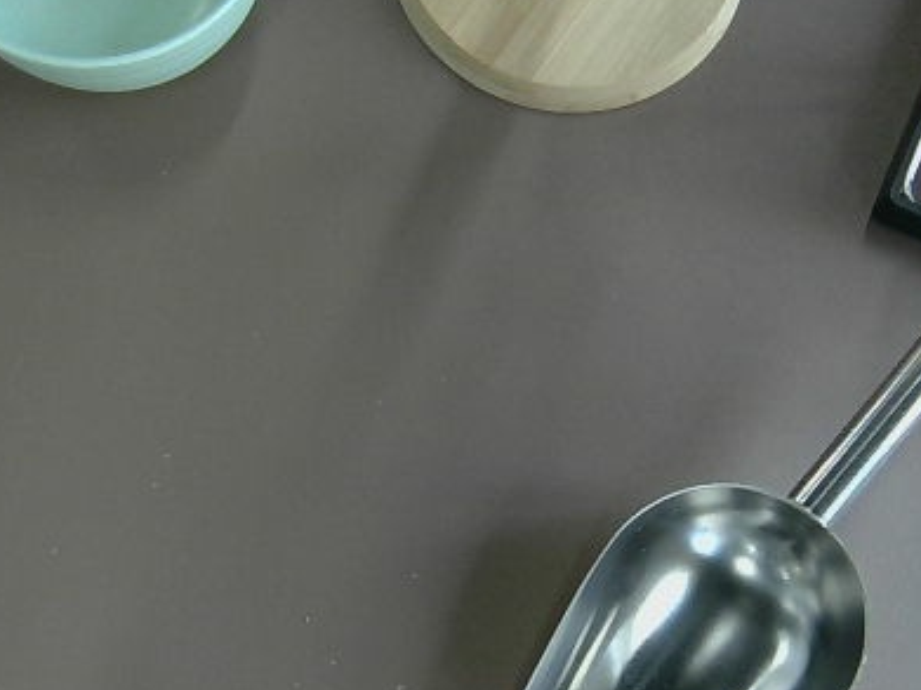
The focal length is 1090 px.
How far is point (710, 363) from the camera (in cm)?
43.5
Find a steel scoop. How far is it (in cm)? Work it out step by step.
Pixel: (696, 674)
Endpoints: (658, 501), (863, 638)
Size in the image = √((863 − 658)² + (638 − 501)²) = 247 px
Real size ≈ 8.4 cm
Depth = focal length × real size ÷ size in the image = 1090 × 8.4 ÷ 247 = 37.1 cm
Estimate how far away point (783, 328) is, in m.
0.438
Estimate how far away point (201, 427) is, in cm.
42.2
